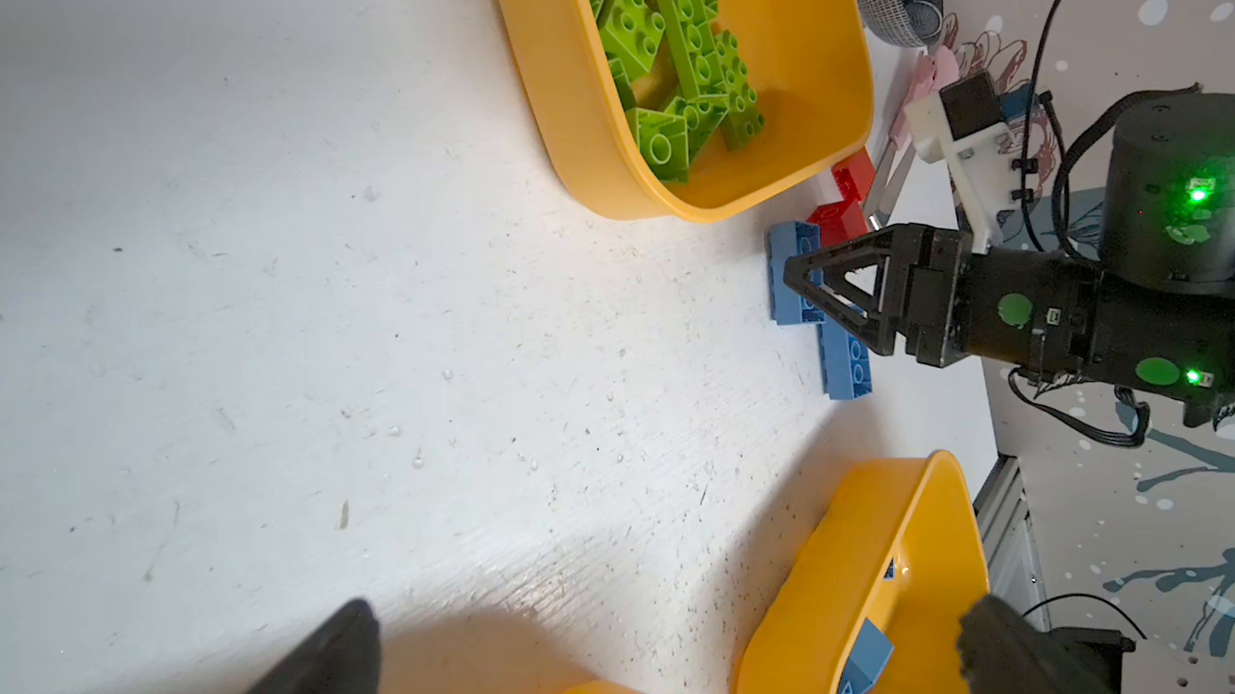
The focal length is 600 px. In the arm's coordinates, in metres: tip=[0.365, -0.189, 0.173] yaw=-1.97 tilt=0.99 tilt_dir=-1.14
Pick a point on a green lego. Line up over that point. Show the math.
Green lego: pixel (629, 27)
Going straight down, the gripper lands at: (324, 518)
Error right in the image ≈ 0.103 m
Error up in the image ≈ 0.204 m
Image right, in the arm's axes = (cos(yaw), sin(yaw)) = (cos(-1.97), sin(-1.97)) = (-0.389, -0.921)
Image up, in the arm's axes = (-sin(yaw), cos(yaw)) = (0.921, -0.389)
Move = error right × image right + error up × image up = 0.103 × (-0.389, -0.921) + 0.204 × (0.921, -0.389) = (0.148, -0.174) m
New position = tip + move = (0.365, -0.189) + (0.148, -0.174) = (0.513, -0.363) m
Distance to move = √(0.148² + (-0.174)²) = 0.228 m
Lined up already (within 0.02 m)? 0.228 ≥ 0.02, so no
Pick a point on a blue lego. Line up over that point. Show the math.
Blue lego: pixel (848, 382)
Going straight down, the gripper lands at: (324, 518)
Error right in the image ≈ 0.326 m
Error up in the image ≈ 0.052 m
Image right, in the arm's axes = (cos(yaw), sin(yaw)) = (cos(-1.97), sin(-1.97)) = (-0.389, -0.921)
Image up, in the arm's axes = (-sin(yaw), cos(yaw)) = (0.921, -0.389)
Move = error right × image right + error up × image up = 0.326 × (-0.389, -0.921) + 0.052 × (0.921, -0.389) = (-0.079, -0.320) m
New position = tip + move = (0.365, -0.189) + (-0.079, -0.320) = (0.286, -0.509) m
Distance to move = √((-0.079)² + (-0.320)²) = 0.330 m
Lined up already (within 0.02 m)? 0.330 ≥ 0.02, so no
